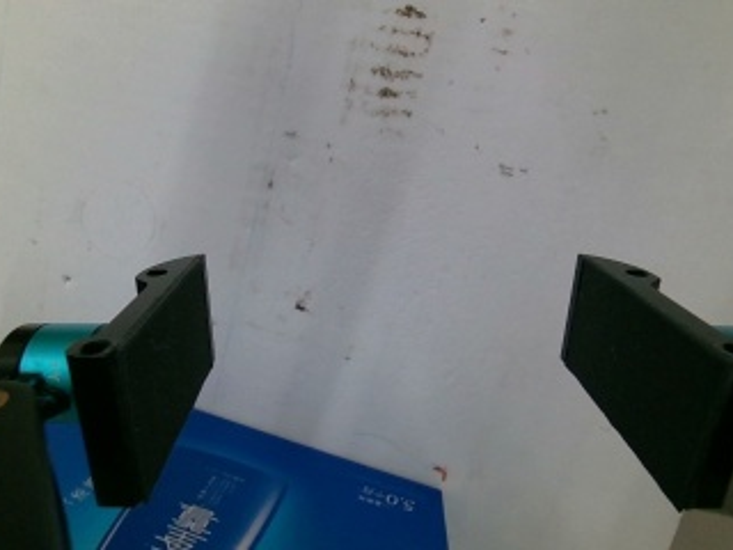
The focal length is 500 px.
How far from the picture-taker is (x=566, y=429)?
11.83 inches

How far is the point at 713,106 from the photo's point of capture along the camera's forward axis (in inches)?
10.83

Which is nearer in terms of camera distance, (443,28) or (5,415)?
(5,415)

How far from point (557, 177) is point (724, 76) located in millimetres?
100

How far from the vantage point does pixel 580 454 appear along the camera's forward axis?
0.990ft

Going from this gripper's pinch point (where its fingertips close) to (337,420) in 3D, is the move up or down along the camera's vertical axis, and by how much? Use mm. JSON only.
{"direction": "down", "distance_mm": 84}

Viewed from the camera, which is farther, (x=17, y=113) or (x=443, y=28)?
(x=17, y=113)

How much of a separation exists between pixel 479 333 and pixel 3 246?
30.7 centimetres

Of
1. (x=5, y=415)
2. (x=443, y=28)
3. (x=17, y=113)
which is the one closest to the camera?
(x=5, y=415)

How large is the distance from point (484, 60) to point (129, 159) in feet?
0.713

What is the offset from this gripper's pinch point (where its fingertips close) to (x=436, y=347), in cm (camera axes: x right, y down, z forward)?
(3.6, 3.7, 18.6)

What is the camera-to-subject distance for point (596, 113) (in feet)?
0.914

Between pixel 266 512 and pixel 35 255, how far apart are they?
0.719 ft

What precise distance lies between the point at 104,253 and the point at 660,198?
0.331 m

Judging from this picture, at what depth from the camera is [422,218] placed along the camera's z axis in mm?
291

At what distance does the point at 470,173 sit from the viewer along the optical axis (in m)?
0.286

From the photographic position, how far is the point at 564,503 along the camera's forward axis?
306 millimetres

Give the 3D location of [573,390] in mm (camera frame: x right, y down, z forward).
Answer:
(122, 68, 298)

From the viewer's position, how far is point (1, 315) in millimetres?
314

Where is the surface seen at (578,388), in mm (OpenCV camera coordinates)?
(124, 67, 297)

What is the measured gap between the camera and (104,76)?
292 millimetres

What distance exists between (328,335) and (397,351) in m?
0.043

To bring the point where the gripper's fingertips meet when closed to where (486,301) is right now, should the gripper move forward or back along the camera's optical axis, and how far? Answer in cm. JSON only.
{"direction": "forward", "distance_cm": 18.1}

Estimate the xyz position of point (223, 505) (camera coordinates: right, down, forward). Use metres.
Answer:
(-0.070, 0.112, 0.238)

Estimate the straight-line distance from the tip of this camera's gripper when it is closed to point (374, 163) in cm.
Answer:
18.9

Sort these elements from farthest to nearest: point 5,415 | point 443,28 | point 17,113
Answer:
1. point 17,113
2. point 443,28
3. point 5,415

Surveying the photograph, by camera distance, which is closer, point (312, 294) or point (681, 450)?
point (681, 450)
